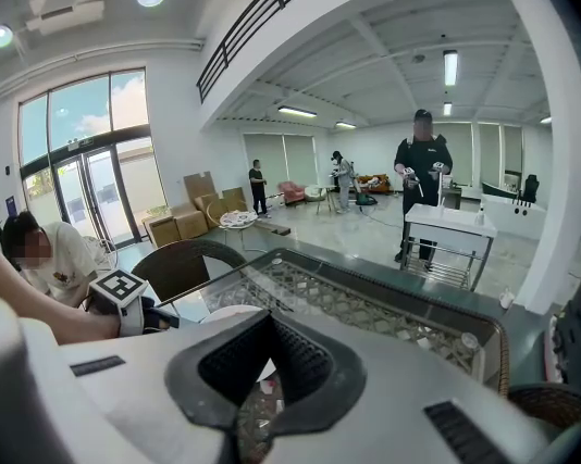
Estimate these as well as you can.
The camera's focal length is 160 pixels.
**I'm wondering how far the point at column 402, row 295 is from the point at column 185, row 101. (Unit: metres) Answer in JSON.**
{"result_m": 4.69}

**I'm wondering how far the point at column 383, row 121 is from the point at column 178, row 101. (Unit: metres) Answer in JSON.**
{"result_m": 5.59}

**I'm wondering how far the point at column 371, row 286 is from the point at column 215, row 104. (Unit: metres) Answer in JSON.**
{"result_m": 3.34}

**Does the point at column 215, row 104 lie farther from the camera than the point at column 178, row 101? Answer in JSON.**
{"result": false}

